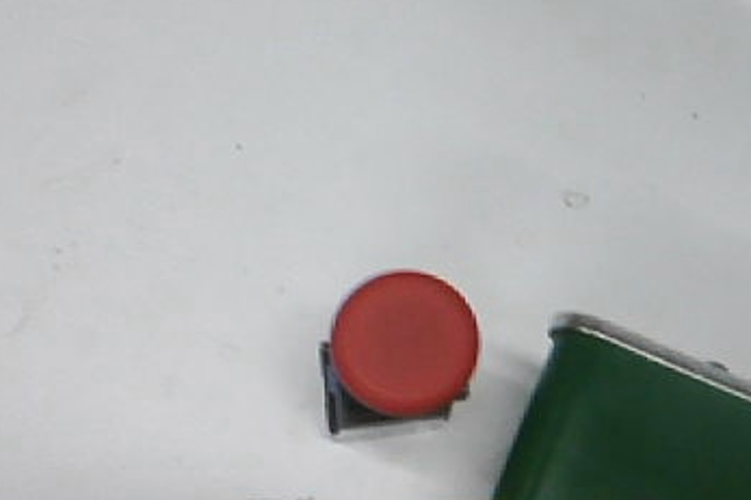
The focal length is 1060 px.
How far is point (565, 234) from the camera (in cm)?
36.4
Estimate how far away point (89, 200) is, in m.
0.340
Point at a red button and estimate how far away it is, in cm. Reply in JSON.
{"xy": [407, 340], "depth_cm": 27.2}
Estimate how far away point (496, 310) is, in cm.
35.3
